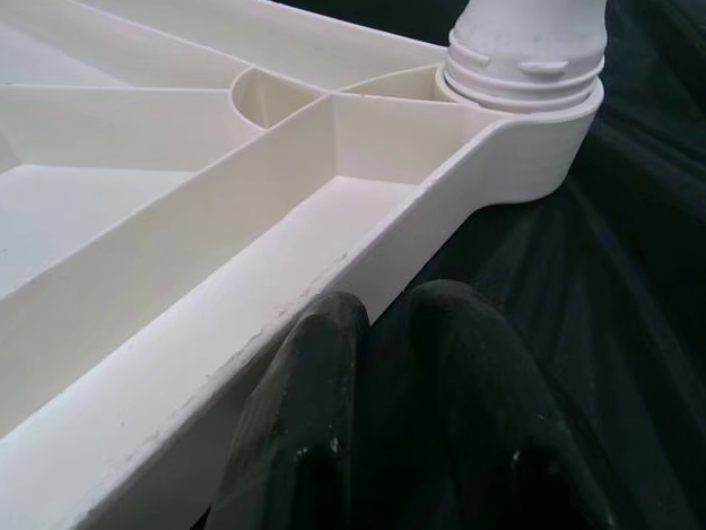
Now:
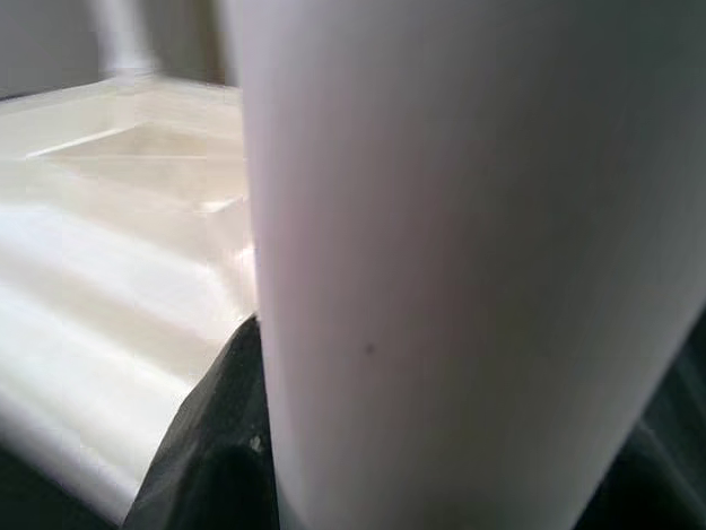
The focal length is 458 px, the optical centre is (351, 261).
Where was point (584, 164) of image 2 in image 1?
out of view
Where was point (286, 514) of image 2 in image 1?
out of view
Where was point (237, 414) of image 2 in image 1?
on the gripper
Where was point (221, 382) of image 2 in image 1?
on the gripper
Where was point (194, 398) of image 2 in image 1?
on the gripper
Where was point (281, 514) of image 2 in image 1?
out of view
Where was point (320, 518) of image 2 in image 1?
out of view
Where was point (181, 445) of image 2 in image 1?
on the gripper
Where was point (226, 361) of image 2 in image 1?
on the gripper
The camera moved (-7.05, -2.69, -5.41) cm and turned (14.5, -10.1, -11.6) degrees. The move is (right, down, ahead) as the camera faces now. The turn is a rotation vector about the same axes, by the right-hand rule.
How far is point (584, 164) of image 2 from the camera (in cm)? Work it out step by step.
Same point in image 1: out of view, so can't triangulate
Depth ≈ 4.2 cm
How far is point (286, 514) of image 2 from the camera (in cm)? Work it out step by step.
Same point in image 1: out of view, so can't triangulate
Depth ≈ 6.4 cm
